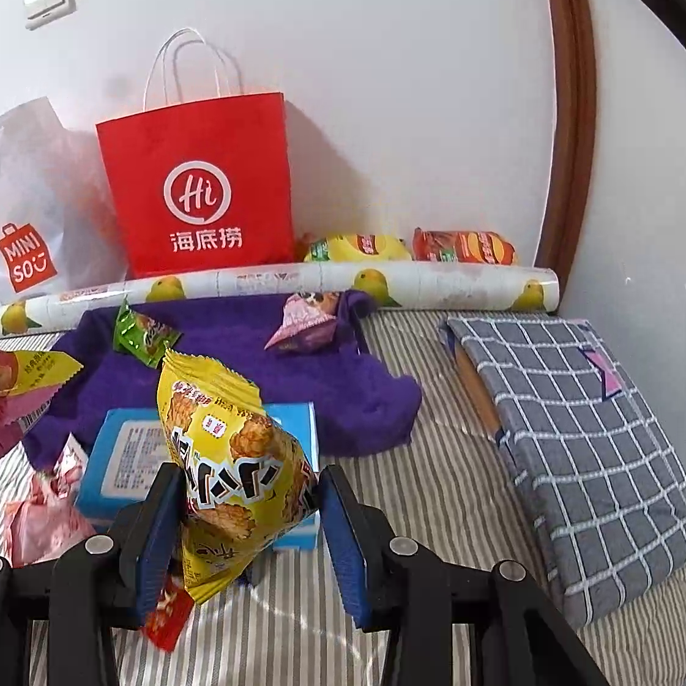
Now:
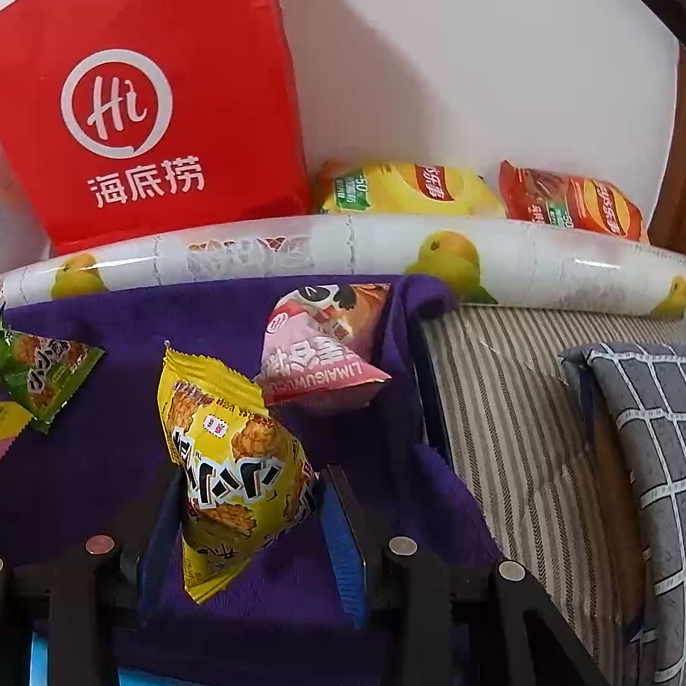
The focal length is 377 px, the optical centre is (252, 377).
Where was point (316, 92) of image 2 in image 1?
[300, 189]
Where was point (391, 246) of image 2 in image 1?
[340, 277]
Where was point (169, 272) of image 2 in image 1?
[225, 289]
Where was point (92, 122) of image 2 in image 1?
[181, 200]
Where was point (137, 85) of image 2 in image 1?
[213, 184]
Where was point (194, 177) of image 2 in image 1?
[236, 239]
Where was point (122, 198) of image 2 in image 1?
[191, 247]
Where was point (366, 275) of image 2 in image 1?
[327, 291]
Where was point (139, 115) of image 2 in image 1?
[211, 201]
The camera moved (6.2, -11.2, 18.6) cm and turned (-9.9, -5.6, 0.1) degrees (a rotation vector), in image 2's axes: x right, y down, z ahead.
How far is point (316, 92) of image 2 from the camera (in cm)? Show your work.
In image 1: (300, 189)
Lens distortion: too large to triangulate
Depth ≈ 25.9 cm
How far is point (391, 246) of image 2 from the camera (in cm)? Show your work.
In image 1: (340, 277)
Lens distortion: too large to triangulate
Depth ≈ 19.9 cm
